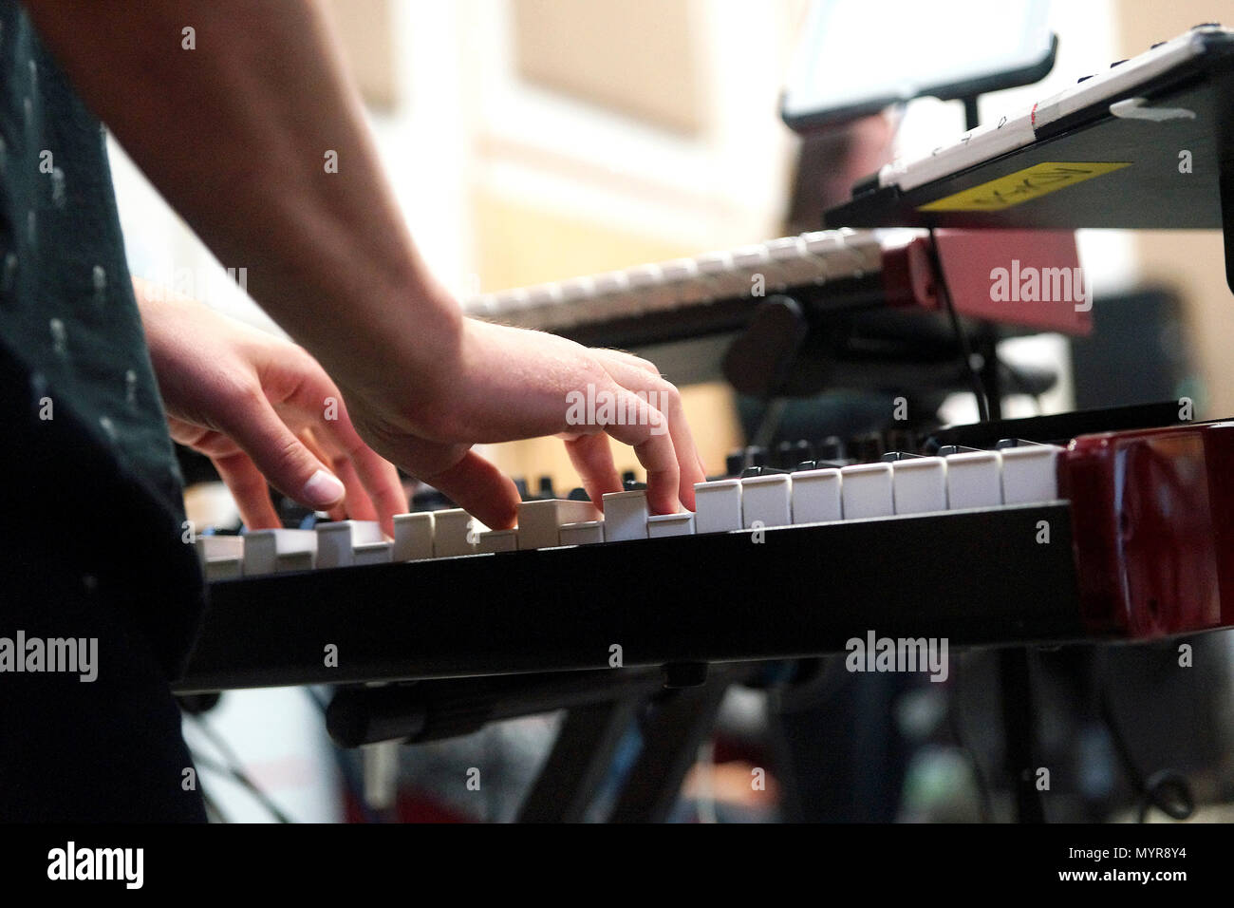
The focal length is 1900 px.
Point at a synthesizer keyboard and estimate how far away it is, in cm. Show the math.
Position in the image: (803, 278)
Opposite edges: (463, 308), (1075, 263)
Apparent size = √((1075 − 463)² + (308 − 263)²) = 614 px
Actual size ≈ 52.5 cm
Depth = focal length × actual size ÷ apparent size = 1900 × 52.5 ÷ 614 = 162.5 cm
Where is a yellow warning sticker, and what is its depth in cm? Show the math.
Position in the image: (1023, 185)
Opposite edges: (920, 210), (1127, 160)
Apparent size = √((1127 − 920)² + (210 − 160)²) = 213 px
Actual size ≈ 14.2 cm
Depth = focal length × actual size ÷ apparent size = 1900 × 14.2 ÷ 213 = 126.7 cm
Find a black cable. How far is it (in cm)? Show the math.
Position in the image: (959, 331)
Opposite edges: (929, 230), (988, 420)
Apparent size = √((988 − 929)² + (420 − 230)²) = 199 px
Actual size ≈ 15.7 cm
Depth = focal length × actual size ÷ apparent size = 1900 × 15.7 ÷ 199 = 149.9 cm
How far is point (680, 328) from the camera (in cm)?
166.5
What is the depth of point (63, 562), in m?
1.028
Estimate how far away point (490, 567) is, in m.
1.152
